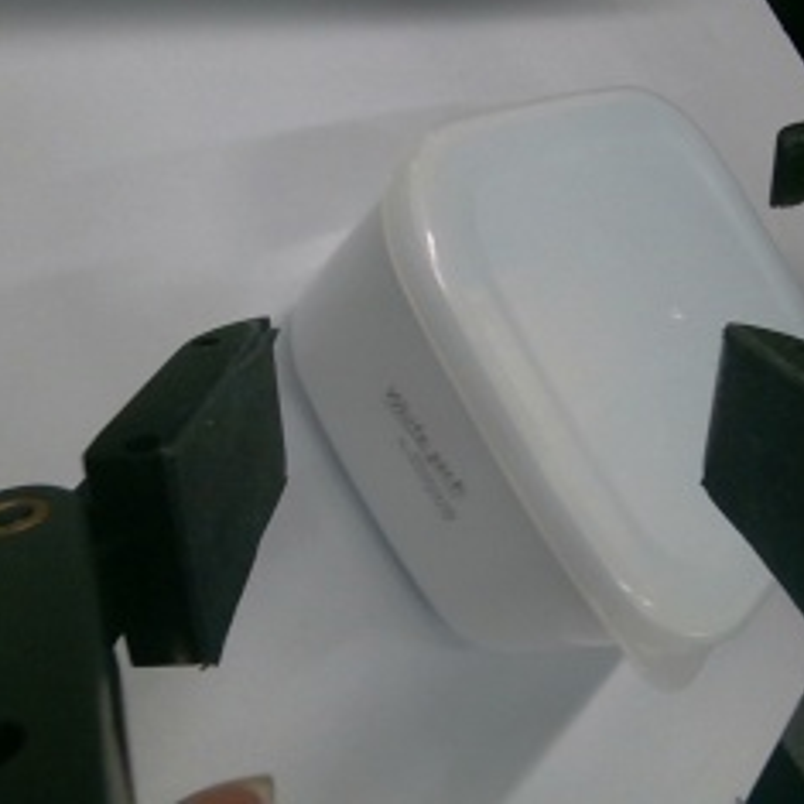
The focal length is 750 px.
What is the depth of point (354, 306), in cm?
14.9
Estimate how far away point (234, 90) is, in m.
0.200
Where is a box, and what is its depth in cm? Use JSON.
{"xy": [545, 347], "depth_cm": 13.5}
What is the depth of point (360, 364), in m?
0.153
